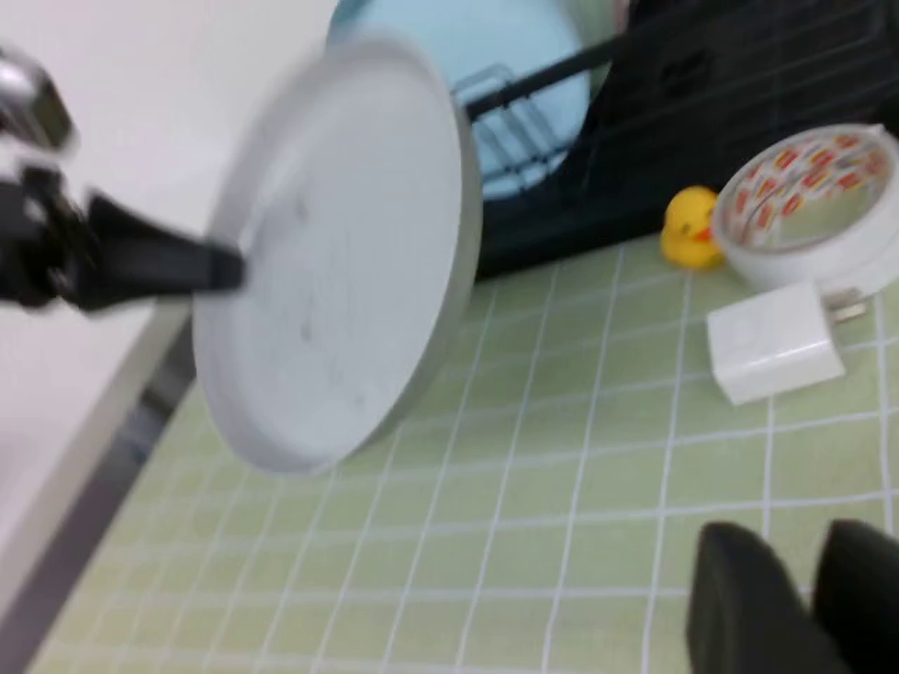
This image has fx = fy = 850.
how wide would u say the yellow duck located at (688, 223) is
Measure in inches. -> About 1.1 inches
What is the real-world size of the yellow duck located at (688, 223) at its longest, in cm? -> About 4.4 centimeters
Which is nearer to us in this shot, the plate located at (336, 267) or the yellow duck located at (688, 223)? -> The plate
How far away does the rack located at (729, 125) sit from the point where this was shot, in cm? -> About 48.6 centimeters
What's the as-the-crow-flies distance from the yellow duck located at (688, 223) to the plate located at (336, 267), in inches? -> About 7.8 inches
